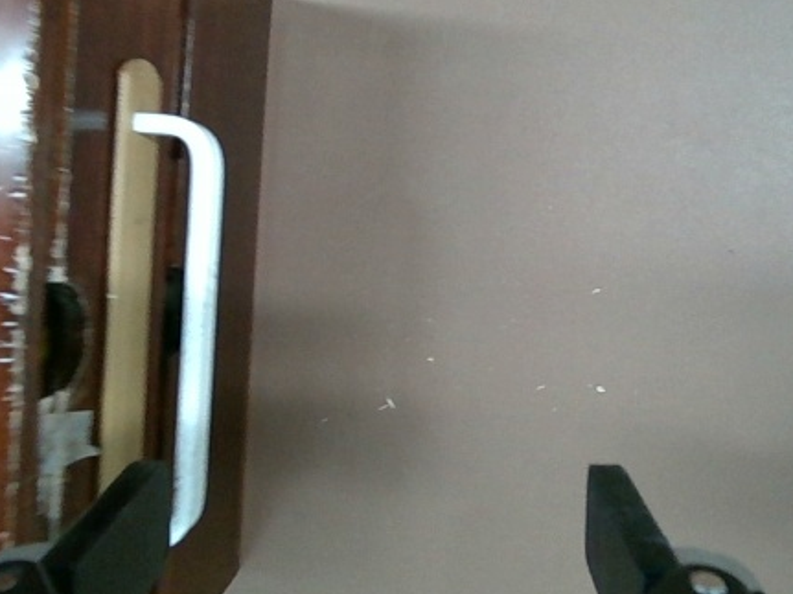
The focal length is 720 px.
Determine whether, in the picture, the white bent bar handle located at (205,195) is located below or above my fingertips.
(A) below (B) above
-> B
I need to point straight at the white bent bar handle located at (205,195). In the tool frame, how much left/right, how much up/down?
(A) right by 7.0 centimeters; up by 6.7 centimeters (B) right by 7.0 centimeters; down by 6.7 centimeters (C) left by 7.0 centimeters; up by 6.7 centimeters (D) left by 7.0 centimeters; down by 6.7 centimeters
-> C
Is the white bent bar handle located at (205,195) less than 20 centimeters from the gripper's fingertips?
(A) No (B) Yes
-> B
